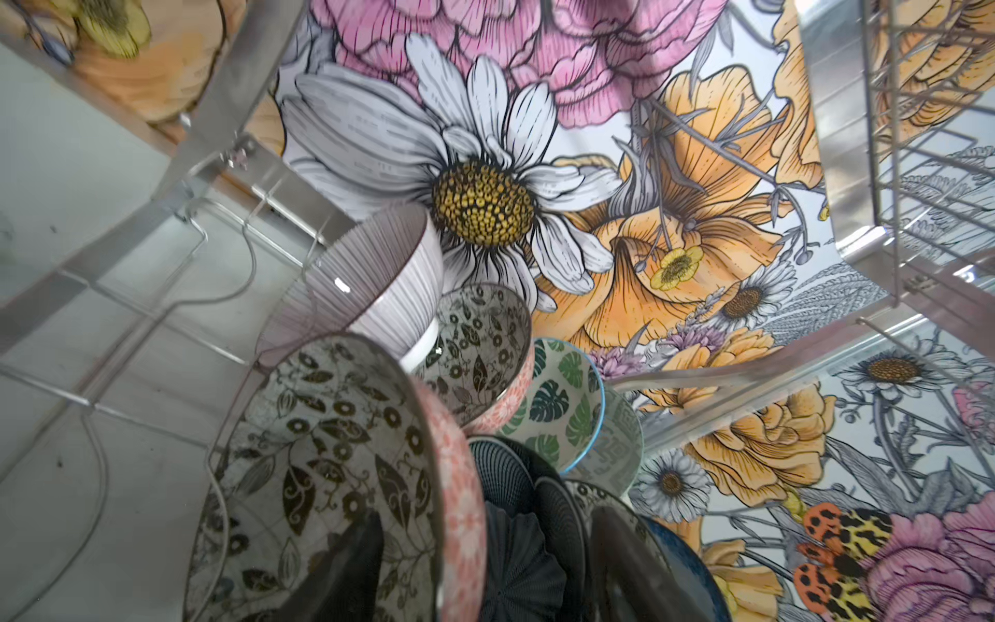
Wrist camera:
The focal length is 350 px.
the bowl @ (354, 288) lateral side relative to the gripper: Left.
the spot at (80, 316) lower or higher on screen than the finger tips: Higher.
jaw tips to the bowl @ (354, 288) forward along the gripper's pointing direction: 154 mm.
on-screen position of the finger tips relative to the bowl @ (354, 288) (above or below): Below.
